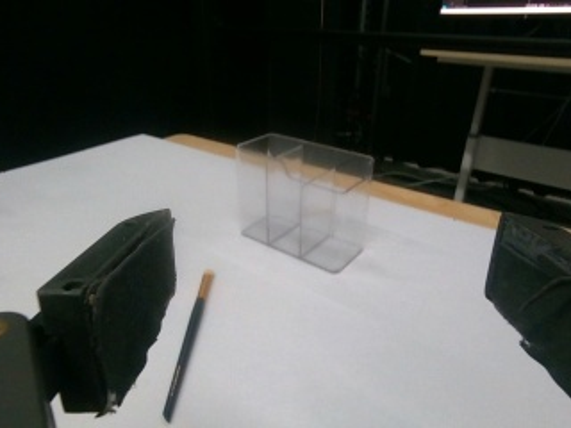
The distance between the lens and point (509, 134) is 71.4 in.
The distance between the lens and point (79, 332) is 2.5 in.
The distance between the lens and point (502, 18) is 60.5 in.
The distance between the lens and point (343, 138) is 75.6 in.
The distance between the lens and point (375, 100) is 64.2 in.
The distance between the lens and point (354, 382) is 10.4 in.
